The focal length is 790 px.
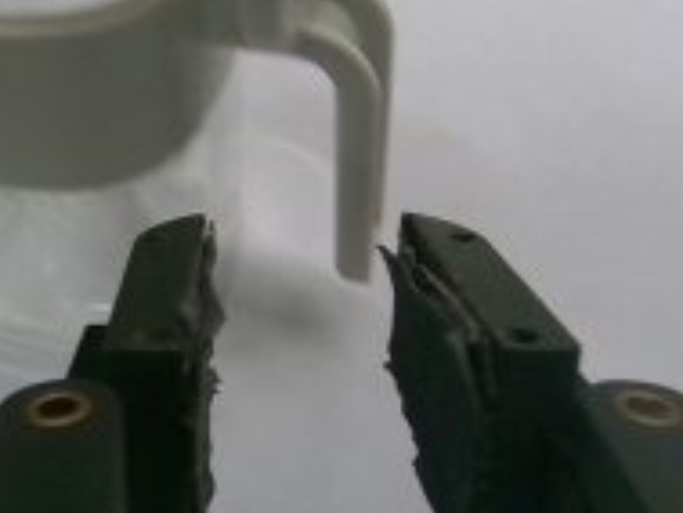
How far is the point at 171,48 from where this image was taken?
0.417 ft

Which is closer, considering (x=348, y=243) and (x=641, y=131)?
(x=348, y=243)

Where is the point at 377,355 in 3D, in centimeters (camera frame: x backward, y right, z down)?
(-20.3, 0.8, 2.5)

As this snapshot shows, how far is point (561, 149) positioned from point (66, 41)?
0.179 metres

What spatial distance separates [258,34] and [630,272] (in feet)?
0.474

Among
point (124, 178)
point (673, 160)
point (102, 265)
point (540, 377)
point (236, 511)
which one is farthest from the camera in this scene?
point (673, 160)

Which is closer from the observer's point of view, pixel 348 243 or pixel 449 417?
pixel 449 417

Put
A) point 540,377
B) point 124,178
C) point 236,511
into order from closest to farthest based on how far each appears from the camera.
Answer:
point 540,377 → point 124,178 → point 236,511

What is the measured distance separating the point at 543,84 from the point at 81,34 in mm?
194

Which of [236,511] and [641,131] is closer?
[236,511]

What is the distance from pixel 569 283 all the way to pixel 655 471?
162mm

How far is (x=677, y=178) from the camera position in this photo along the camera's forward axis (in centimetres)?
25.2

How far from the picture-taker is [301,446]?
18.6 cm

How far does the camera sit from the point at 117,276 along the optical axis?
0.210 m

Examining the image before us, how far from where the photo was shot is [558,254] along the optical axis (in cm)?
23.0

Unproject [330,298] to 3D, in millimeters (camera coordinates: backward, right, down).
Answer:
(-213, -4, 11)

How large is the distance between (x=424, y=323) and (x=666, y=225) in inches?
6.74

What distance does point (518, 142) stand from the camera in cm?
25.7

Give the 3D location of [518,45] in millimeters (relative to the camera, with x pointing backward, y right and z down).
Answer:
(-288, 62, -76)

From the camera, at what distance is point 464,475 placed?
82mm

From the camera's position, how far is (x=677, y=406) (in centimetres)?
7.5

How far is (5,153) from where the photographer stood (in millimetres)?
131

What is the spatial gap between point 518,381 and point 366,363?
0.413 ft
